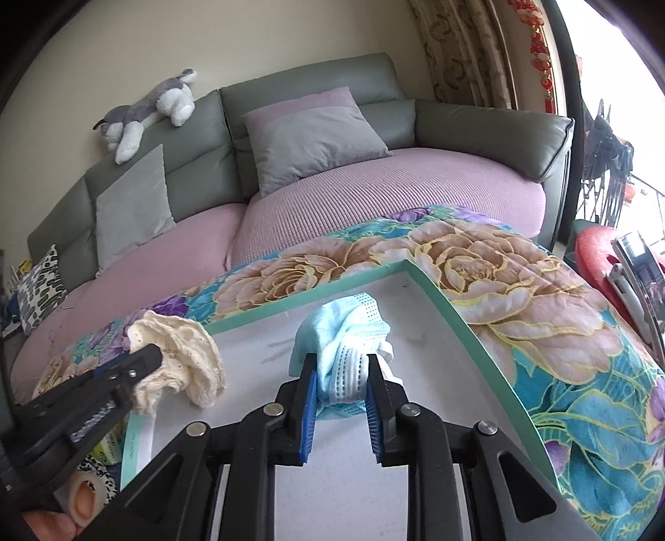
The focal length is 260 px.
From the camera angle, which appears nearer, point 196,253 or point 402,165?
point 196,253

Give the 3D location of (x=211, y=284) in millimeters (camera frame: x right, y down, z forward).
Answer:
(-187, -14, 349)

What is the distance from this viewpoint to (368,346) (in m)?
0.122

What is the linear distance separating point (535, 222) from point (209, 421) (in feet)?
2.536

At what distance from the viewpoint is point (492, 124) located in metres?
0.553

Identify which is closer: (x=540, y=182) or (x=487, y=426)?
(x=487, y=426)

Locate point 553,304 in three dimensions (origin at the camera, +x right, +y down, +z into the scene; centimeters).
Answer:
(18.6, 0.9, 16.1)

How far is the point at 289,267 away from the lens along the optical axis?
1.077 ft

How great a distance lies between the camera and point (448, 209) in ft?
1.179

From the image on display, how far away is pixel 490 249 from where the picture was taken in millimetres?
248

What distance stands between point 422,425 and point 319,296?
174 mm

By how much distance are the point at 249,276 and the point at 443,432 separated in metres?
0.318

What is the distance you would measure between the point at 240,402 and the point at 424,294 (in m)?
0.180

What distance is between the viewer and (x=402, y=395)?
0.087 m

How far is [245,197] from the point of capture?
863mm

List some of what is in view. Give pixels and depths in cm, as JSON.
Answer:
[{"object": "shallow white tray", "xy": [429, 347], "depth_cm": 18.5}, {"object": "light blue face mask", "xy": [344, 333], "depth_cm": 12.4}]

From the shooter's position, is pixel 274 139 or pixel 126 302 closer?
pixel 126 302

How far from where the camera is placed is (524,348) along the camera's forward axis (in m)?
0.149
